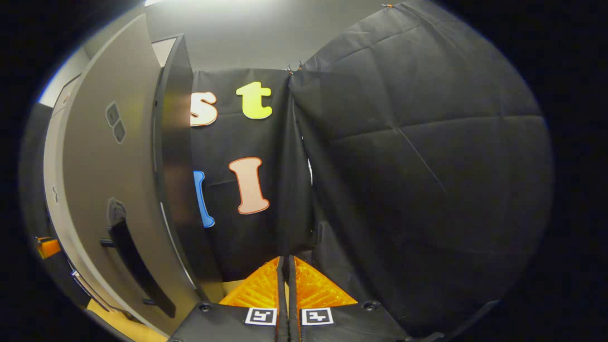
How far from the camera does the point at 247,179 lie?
32.86 inches

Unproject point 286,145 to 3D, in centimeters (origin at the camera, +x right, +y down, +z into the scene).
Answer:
(-9.1, -15.6, 97.0)

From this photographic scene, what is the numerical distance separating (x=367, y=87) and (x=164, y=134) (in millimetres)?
622

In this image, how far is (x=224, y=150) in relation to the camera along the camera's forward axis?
79.4cm

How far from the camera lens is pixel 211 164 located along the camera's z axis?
0.756m

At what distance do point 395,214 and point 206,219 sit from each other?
755mm

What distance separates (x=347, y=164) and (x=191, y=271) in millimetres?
655

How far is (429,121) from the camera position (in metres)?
0.386

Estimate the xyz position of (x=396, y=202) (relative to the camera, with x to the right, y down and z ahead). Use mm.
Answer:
(301, 107, 517)

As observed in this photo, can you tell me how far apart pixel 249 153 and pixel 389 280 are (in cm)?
91.1

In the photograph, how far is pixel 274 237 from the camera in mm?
889

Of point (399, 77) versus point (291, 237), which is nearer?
point (399, 77)

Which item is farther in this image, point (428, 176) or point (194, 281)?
point (428, 176)

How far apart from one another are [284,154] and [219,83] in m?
0.590

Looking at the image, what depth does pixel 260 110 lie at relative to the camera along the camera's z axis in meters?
0.911

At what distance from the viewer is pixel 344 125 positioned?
67.9 cm

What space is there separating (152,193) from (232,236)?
0.642m

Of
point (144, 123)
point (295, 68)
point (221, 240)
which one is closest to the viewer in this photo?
point (144, 123)

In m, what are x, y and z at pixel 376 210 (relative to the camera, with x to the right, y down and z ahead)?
(0.266, 0.158, 0.605)

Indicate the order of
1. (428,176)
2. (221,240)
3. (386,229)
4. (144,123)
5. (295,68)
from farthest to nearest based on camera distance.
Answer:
1. (295,68)
2. (221,240)
3. (386,229)
4. (428,176)
5. (144,123)

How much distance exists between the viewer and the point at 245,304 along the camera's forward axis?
6.6 cm

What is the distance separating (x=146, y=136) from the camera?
222 mm

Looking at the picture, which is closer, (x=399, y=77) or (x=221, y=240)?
(x=399, y=77)
